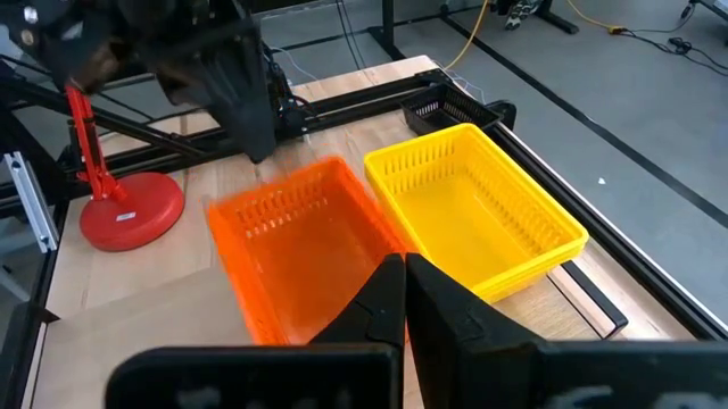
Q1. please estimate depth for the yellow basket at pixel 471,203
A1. 36.2cm.

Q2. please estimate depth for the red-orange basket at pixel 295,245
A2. 35.4cm.

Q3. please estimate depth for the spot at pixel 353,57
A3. 292.0cm.

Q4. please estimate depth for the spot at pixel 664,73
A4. 246.4cm.

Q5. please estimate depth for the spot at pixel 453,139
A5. 35.8cm.

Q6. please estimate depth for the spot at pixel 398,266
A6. 9.4cm.

